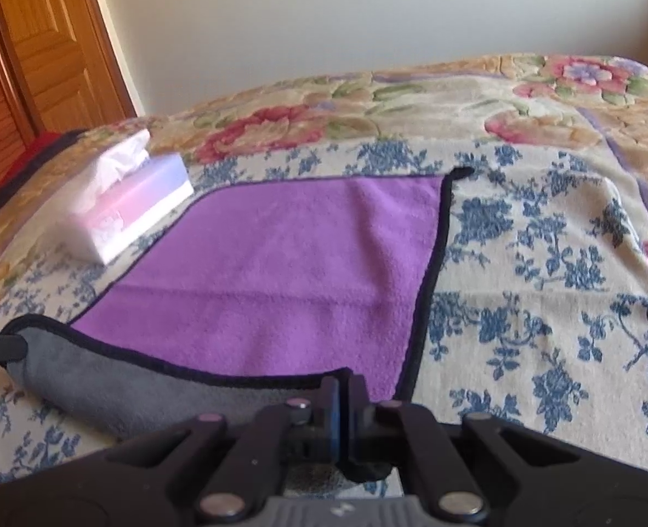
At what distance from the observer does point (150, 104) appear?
5.971 feet

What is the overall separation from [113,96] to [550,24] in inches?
74.26

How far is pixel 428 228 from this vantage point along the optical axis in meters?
0.30

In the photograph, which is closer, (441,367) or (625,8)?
(441,367)

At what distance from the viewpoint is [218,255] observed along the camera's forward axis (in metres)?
0.33

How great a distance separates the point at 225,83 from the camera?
166.0 centimetres

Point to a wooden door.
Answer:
[39, 29]

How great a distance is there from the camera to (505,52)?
4.090 ft

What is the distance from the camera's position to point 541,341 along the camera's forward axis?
19.4cm

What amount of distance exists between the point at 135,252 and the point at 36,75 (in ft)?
4.89

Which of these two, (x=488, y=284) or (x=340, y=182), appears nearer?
(x=488, y=284)

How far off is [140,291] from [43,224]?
1.528 ft

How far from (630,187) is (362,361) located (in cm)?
33.5

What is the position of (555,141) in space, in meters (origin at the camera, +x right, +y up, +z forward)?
(0.282, 0.156, 0.428)

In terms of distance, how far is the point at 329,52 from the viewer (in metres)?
1.46

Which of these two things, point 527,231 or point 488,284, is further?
point 527,231

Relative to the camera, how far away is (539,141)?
43.4 centimetres

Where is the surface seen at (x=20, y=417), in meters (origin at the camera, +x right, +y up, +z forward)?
(-0.234, -0.111, 0.228)
